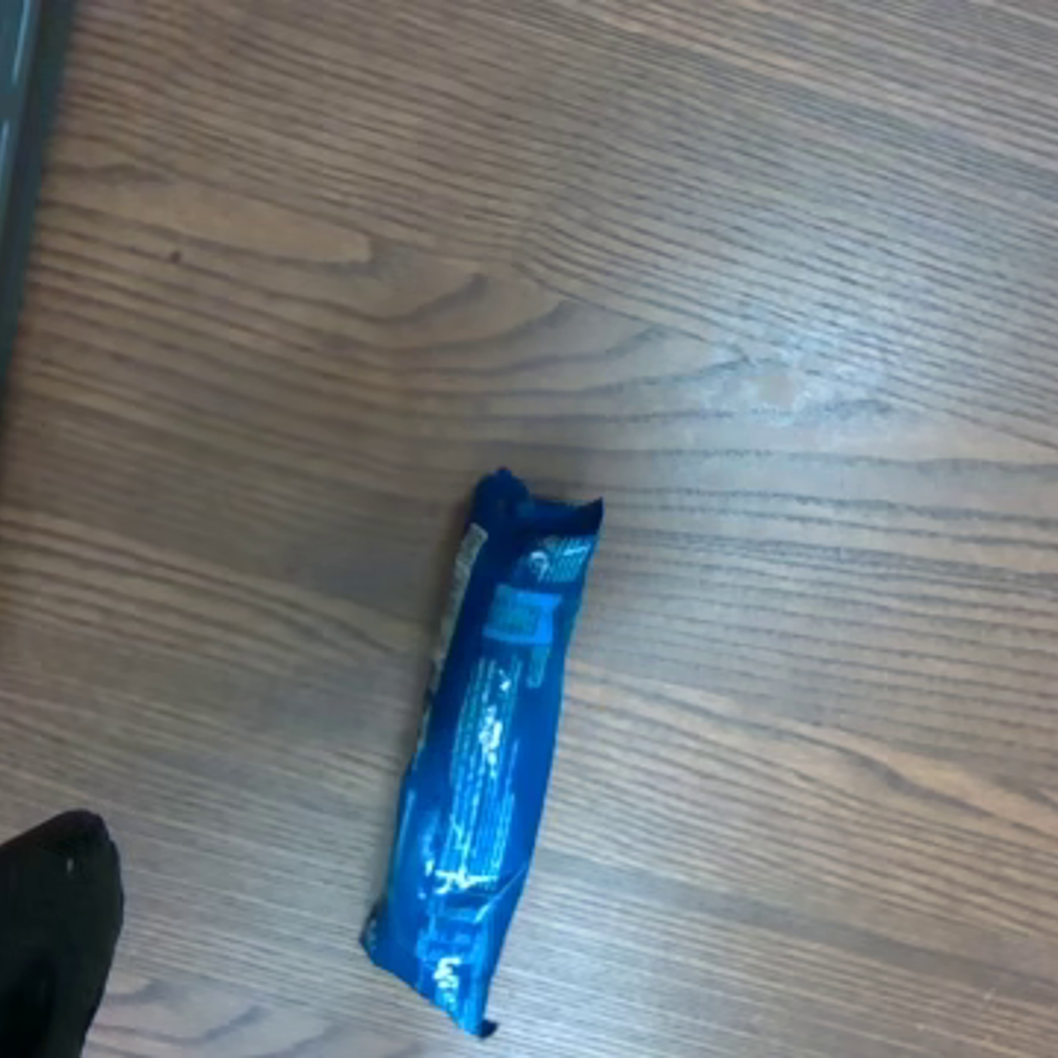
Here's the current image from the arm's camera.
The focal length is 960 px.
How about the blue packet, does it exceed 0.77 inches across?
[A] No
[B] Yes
B
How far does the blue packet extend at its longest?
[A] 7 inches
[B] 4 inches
A
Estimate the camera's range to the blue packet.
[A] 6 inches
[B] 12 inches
B
